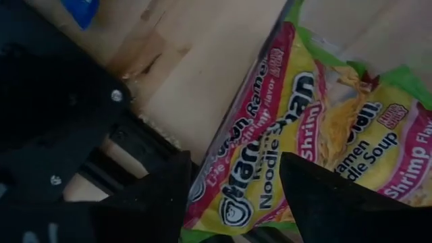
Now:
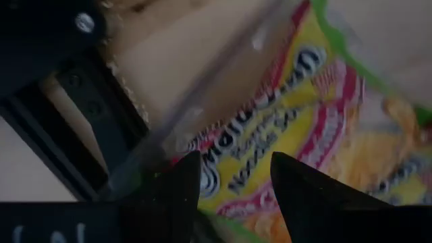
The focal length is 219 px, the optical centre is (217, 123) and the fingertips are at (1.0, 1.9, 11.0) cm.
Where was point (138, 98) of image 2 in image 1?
[168, 132]
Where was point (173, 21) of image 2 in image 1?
[172, 68]
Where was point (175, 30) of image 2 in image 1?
[176, 73]
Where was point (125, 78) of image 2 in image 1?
[153, 121]
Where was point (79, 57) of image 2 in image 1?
[119, 119]
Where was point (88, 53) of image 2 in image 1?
[124, 114]
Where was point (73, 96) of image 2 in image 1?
[124, 146]
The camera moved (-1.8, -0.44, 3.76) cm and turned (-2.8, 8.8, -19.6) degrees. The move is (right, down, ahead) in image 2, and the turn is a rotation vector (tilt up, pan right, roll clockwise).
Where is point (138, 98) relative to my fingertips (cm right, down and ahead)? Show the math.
Match in image 1: (168, 132)
Lens distortion: small
Without the rotation = (168, 132) rotated by (2.8, -8.8, 19.6) degrees = (133, 98)
Shift in x = 133 - 138 = -5 px, too small to triangulate
Depth ≈ 16.4 cm
Right of the camera = (x - centre x) * depth / focal length = (138 - 217) * 16.4 / 219 = -5.9 cm
Down from the camera = (y - centre y) * depth / focal length = (98 - 123) * 16.4 / 219 = -1.9 cm
Offset = (right, down, depth) - fingertips = (-5.9, -1.9, 16.4) - (1.0, 1.9, 11.0) = (-6.9, -3.8, 5.4) cm
Would closing now pinch that exact spot? no
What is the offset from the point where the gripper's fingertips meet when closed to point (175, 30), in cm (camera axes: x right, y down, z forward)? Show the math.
Match in image 1: (176, 73)
Lens distortion: small
Without the rotation = (176, 73) rotated by (2.8, -8.8, 19.6) degrees = (162, 42)
Shift in x = 162 - 175 = -13 px
Pixels from centre = 162 - 217 = -55 px
Depth = (focal length * move right - pixels from centre * move ahead) / shift = (219 * (-1.8) - (-55) * 3.76) / (-13) = (-394.2 - (-206.8)) / (-13) = -187.4 / (-13) = 14.4 cm
Right of the camera = (x - centre x) * depth / focal length = (175 - 217) * 14.4 / 219 = -2.8 cm
Down from the camera = (y - centre y) * depth / focal length = (30 - 123) * 14.4 / 219 = -6.1 cm
Offset = (right, down, depth) - fingertips = (-2.8, -6.1, 14.4) - (1.0, 1.9, 11.0) = (-3.8, -8.0, 3.4) cm
Would closing now pinch that exact spot? no
